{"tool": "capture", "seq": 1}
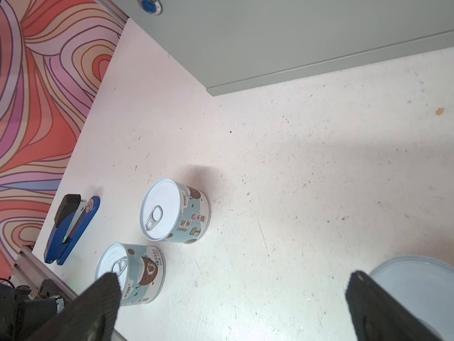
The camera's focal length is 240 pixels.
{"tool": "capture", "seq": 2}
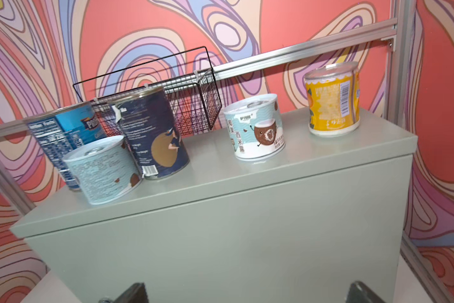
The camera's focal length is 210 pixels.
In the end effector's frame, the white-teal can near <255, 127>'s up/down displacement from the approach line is 1.4 centimeters up.
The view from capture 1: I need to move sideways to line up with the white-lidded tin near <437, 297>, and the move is 12.7 centimeters right.
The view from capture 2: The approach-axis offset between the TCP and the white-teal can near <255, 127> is 19.6 centimeters.
